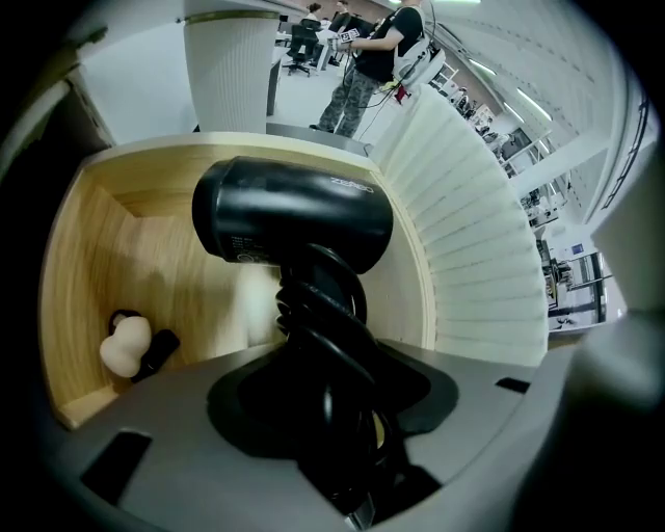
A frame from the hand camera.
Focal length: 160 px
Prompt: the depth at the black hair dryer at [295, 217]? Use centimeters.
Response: 7.7 cm

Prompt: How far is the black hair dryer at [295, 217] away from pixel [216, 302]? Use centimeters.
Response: 12.8 cm

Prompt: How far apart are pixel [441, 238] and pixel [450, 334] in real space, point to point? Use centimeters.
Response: 6.6 cm

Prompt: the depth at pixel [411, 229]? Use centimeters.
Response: 11.0 cm

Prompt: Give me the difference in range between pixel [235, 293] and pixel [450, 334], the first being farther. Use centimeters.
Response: 5.5 cm

